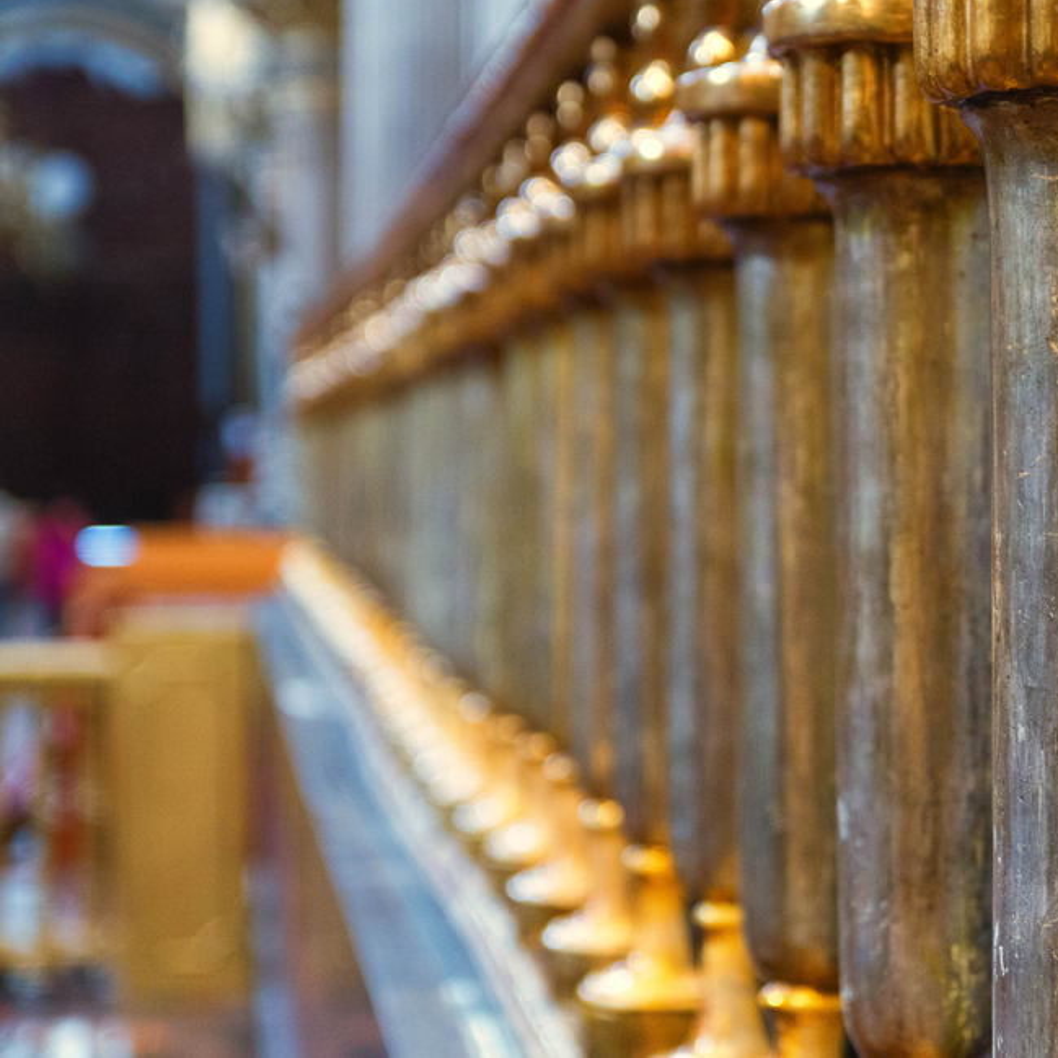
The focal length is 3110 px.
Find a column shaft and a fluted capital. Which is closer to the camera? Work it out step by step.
Column shaft: pixel (788, 597), depth ≈ 205.1 cm
Fluted capital: pixel (667, 201), depth ≈ 235.5 cm
Comparison: 205.1 < 235.5
Closer: column shaft
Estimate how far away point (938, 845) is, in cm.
187.2
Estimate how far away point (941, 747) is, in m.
1.869
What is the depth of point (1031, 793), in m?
1.718
